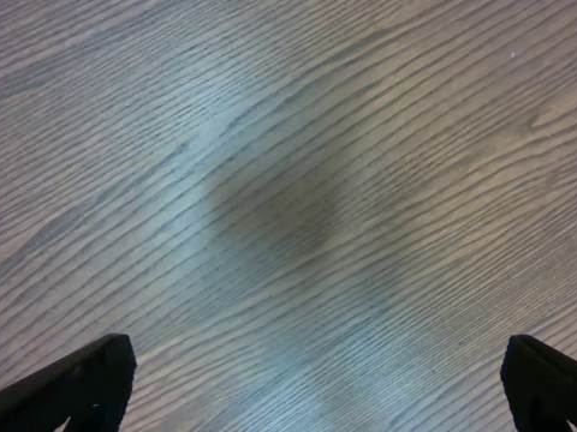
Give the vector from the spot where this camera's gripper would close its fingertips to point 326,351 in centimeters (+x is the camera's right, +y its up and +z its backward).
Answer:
(2.6, -7.5, -22.1)

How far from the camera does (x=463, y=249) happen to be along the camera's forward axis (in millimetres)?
313

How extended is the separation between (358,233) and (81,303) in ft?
0.699

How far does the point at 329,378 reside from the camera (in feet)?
1.049

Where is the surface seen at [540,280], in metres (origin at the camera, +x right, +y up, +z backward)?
(0.218, -0.056, -0.323)

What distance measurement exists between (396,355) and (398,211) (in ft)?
0.401

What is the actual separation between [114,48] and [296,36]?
4.90 inches

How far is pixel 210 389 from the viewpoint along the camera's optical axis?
312mm

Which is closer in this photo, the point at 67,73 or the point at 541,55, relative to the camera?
the point at 67,73

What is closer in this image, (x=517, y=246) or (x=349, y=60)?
(x=349, y=60)

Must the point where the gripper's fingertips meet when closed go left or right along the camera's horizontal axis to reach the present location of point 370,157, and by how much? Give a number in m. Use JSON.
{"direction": "right", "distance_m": 0.058}

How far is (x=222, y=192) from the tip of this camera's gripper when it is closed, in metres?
0.209

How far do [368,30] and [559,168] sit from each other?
7.67 inches

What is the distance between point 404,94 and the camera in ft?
0.950

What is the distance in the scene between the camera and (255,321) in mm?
307

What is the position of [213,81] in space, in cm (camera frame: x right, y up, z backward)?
(-5.2, 9.6, -27.8)

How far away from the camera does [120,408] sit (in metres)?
0.095

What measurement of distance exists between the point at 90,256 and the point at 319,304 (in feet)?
0.568

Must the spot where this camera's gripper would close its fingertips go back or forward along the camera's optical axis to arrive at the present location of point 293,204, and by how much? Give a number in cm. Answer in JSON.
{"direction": "forward", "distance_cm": 20.1}

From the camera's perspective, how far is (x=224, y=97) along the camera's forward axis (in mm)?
280

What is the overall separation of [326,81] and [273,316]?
18.4 cm

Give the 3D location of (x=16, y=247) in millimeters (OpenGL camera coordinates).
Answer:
(-191, -22, -285)

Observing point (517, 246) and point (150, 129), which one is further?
point (517, 246)

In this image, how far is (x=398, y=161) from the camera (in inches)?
11.69

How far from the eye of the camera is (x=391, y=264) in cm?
30.9
